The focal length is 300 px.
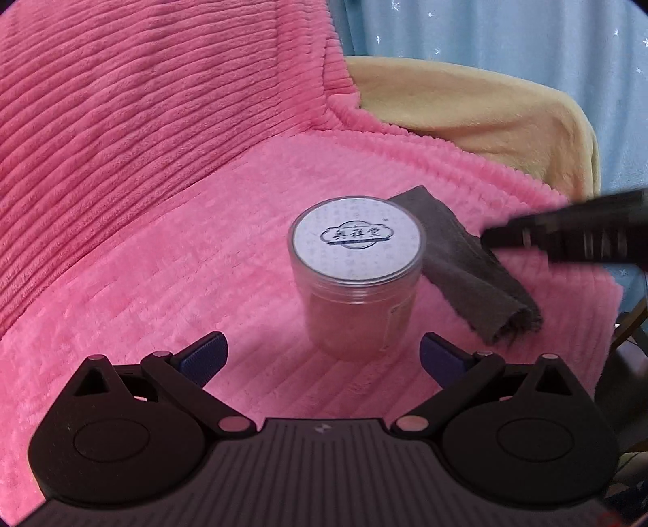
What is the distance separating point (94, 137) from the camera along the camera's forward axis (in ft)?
0.860

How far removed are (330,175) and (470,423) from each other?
0.398 m

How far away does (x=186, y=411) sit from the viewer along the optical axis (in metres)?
0.069

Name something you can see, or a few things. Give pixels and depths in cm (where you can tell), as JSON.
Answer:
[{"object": "pink blanket", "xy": [170, 260], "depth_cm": 31.5}, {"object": "clear jar", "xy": [357, 280]}, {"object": "folded grey cloth", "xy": [466, 264], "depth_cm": 24.7}]

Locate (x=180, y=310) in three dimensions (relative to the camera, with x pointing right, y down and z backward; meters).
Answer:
(-0.134, 0.027, -0.262)

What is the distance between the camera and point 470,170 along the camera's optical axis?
15.32 inches

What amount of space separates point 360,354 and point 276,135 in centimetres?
44.7

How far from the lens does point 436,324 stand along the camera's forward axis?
0.235 m

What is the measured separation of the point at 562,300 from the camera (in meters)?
0.231

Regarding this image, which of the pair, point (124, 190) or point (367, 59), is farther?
point (367, 59)

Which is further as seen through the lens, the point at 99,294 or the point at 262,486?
the point at 99,294

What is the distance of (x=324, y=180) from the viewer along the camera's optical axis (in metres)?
0.406

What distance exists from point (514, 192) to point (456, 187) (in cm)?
8.5

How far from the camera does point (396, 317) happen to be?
0.626 feet

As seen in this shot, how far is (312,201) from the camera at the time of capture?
36.9 centimetres

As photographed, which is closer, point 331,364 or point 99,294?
point 331,364

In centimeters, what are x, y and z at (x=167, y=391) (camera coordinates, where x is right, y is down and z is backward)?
(-4.5, 3.1, -7.6)

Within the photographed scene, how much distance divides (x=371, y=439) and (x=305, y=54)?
1.910 ft
